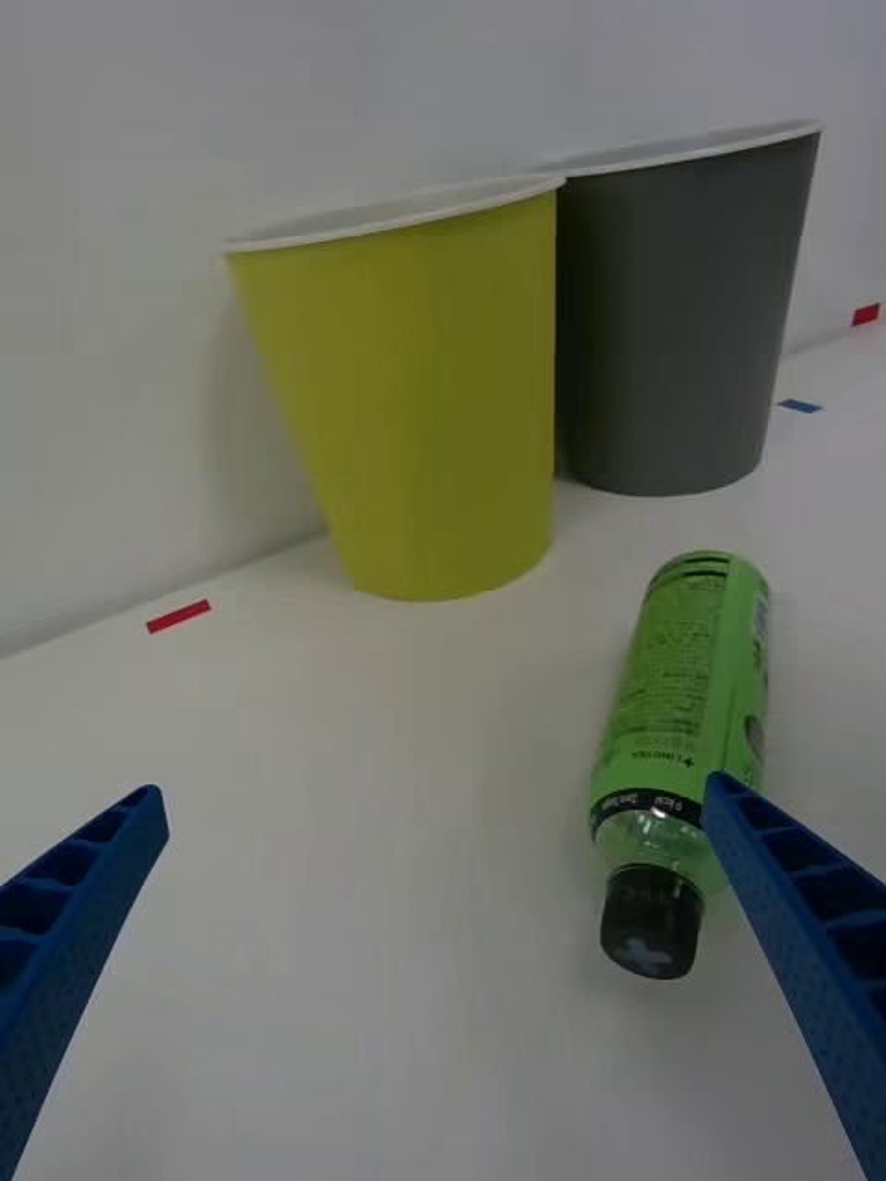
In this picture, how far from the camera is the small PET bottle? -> 266 millimeters
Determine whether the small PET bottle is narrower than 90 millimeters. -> yes
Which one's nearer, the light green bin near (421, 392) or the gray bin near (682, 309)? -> the light green bin
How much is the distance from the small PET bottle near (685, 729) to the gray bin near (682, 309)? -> 316 millimeters
